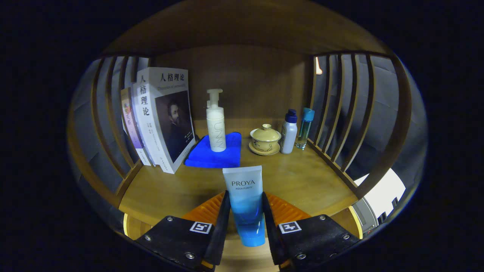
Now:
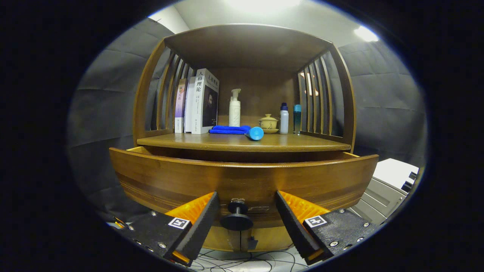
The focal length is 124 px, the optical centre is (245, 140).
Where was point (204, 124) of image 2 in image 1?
[174, 156]
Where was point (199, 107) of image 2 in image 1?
[157, 140]
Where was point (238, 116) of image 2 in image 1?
[221, 133]
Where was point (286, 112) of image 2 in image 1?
[293, 125]
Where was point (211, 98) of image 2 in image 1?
[176, 109]
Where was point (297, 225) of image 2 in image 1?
on the gripper
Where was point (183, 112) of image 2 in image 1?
[142, 143]
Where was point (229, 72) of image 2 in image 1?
[203, 52]
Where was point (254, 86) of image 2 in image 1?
[245, 72]
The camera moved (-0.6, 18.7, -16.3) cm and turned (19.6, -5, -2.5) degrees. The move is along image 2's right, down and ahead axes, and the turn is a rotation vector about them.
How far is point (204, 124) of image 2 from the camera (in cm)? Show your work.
Same point in image 1: (174, 156)
Lens distortion: too large to triangulate
Depth by eye ≈ 40.4 cm
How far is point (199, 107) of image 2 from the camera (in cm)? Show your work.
Same point in image 1: (157, 140)
Lens distortion: too large to triangulate
Depth by eye ≈ 36.6 cm
